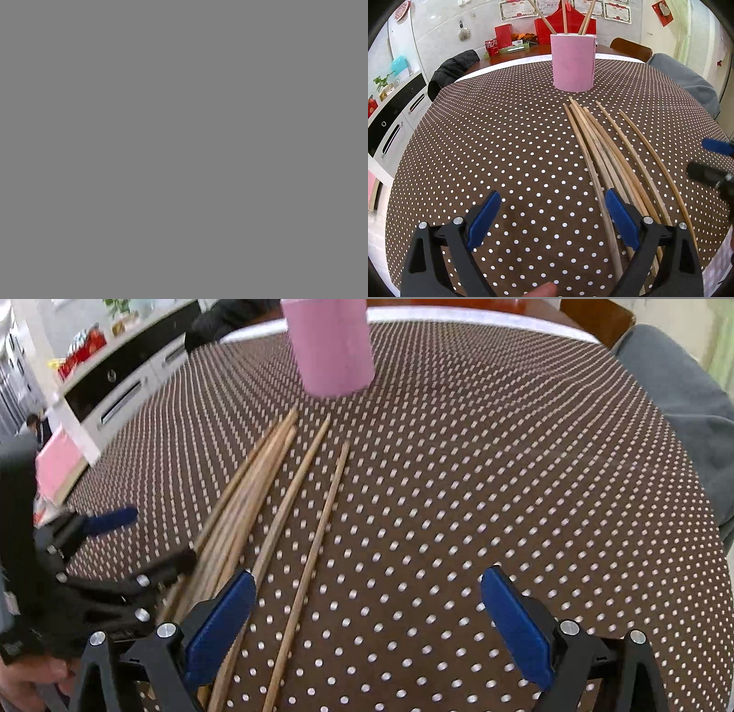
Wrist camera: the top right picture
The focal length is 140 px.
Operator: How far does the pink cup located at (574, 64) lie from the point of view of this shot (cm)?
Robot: Approximately 19.9 centimeters
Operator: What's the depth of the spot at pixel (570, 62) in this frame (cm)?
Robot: Approximately 19.7 centimeters
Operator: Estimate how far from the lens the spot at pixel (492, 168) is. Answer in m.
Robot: Approximately 0.148 meters
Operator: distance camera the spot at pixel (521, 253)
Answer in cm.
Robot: Approximately 9.3 centimeters
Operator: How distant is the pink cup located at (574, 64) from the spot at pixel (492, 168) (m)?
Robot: Approximately 0.202 meters
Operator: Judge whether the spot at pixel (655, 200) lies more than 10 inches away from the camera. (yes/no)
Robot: No
